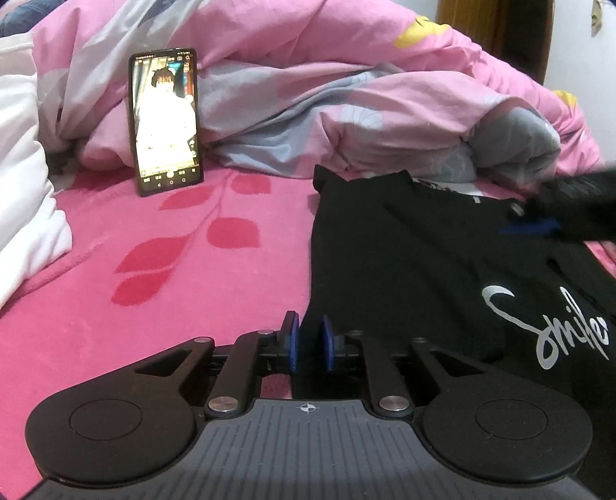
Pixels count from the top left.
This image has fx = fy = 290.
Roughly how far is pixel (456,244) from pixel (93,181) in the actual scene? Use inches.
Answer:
Straight line: 15.6 inches.
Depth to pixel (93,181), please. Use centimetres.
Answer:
Depth: 26.1 centimetres.
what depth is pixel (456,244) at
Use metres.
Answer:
Close to 0.233 metres.
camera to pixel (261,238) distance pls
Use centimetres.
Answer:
Around 22.3 centimetres.
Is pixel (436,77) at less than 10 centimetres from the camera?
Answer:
no
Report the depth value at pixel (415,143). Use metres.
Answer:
Somewhere near 0.297 metres.
